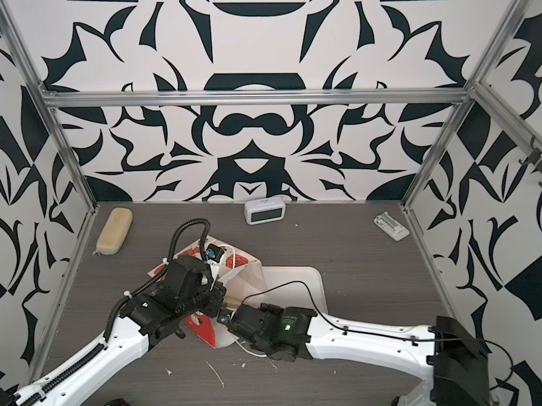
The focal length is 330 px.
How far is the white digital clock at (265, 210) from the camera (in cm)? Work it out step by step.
Opposite edges: (243, 213), (287, 207)
Actual size ~ 15.2 cm
Size in the image = sqrt((287 - 243)**2 + (213 - 207)**2) = 44 px
Distance = focal length * actual size / size in the image = 330 * 15.2 / 44 = 114.0 cm
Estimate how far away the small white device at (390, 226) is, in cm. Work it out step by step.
Opposite edges: (377, 214), (404, 238)
Actual size ~ 12.0 cm
Size in the image = sqrt((404 - 377)**2 + (238 - 214)**2) = 36 px
Distance = focal length * actual size / size in the image = 330 * 12.0 / 36 = 110.0 cm
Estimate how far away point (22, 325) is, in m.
0.905
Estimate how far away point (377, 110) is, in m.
1.003
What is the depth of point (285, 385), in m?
0.833
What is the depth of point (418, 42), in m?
0.858
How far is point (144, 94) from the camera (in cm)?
96.1
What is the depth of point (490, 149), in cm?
88.5
